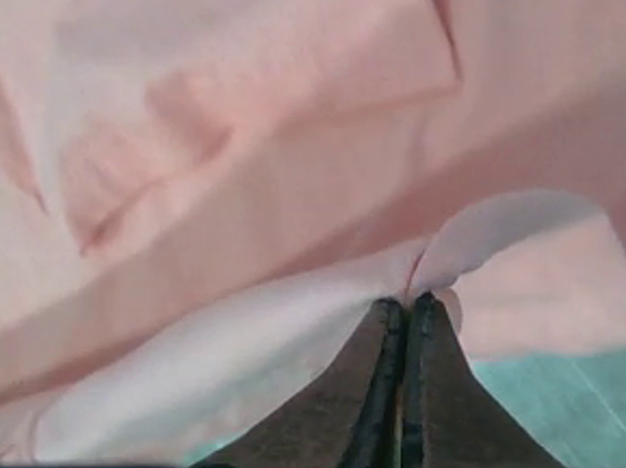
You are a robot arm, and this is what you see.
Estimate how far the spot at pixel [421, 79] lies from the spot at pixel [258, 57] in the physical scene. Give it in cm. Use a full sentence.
As the crow flies, the spot at pixel [258, 57] to the spot at pixel [421, 79] is 5.9 cm.
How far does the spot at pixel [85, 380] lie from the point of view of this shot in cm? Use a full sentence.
The range from the camera to the spot at pixel [85, 380] is 36.2 cm.
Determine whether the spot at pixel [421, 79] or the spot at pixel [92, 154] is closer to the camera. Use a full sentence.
Looking at the spot at pixel [421, 79] and the spot at pixel [92, 154], what sits nearer the lens is the spot at pixel [421, 79].
